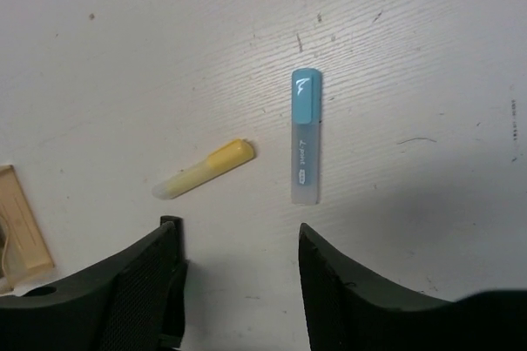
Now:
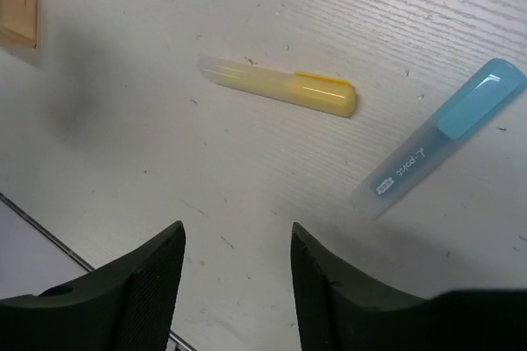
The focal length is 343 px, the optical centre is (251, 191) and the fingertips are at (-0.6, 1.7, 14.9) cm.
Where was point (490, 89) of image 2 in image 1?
[303, 86]
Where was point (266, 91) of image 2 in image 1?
[200, 179]
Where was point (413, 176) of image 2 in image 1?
[312, 158]
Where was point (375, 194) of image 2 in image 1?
[302, 186]
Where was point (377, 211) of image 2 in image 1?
[314, 195]
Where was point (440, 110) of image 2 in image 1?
[292, 114]
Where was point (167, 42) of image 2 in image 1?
[130, 197]
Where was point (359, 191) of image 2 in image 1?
[293, 192]
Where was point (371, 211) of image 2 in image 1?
[311, 198]
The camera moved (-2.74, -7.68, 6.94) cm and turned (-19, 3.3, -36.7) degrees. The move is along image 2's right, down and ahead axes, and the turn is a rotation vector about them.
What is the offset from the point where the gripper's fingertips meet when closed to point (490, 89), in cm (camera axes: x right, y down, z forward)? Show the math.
Same point in image 1: (303, 86)
Lens distortion: small
Corrected for the turn = (303, 86) rotated by (19, -3.3, 36.7) degrees = (388, 11)
Parallax in x = 388 − 490 = -102 px
Pixels from centre = 388 − 251 = 137 px
Depth = (focal length × move right − pixels from centre × move ahead) / parallax = (343 × (-2.74) − 137 × 6.94) / (-102) = (-939.82 − 950.78) / (-102) = -1890.6 / (-102) = 18.5 cm
Right of the camera ≈ 13.2 cm
Down from the camera ≈ -5.6 cm
Offset = (right, down, depth) − fingertips = (13.2, -5.6, 18.5) − (-0.6, 1.7, 14.9) = (13.8, -7.3, 3.6) cm
Would the fingertips close on that exact spot? no
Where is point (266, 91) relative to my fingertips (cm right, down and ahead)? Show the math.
Same point in image 1: (200, 179)
Lens distortion: small
Corrected for the turn = (200, 179) rotated by (19, -3.3, 36.7) degrees = (232, 28)
Parallax in y = 28 − 91 = -63 px
Pixels from centre = 28 − 191 = -163 px
Depth = (focal length × move down − pixels from centre × move ahead) / parallax = (343 × (-7.68) − (-163) × 6.94) / (-63) = (-2634.24 − (-1131.22)) / (-63) = -1503.02 / (-63) = 23.9 cm
Right of the camera = (x − centre x) × depth / focal length = (266 − 251) × 23.9 / 343 = 1.0 cm
Down from the camera = (y − centre y) × depth / focal length = (91 − 191) × 23.9 / 343 = -7.0 cm
Offset = (right, down, depth) − fingertips = (1.0, -7.0, 23.9) − (-0.6, 1.7, 14.9) = (1.6, -8.7, 9.0) cm
Would the fingertips close on that exact spot? no
